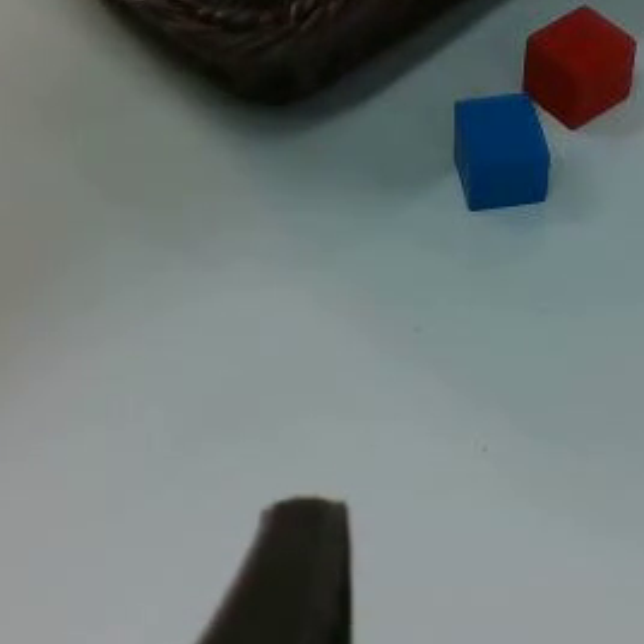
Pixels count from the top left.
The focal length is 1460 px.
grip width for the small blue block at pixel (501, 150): 3.3 centimeters
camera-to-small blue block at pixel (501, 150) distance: 51.0 centimeters
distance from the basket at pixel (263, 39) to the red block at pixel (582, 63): 12.2 centimeters
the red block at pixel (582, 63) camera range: 53.5 centimeters
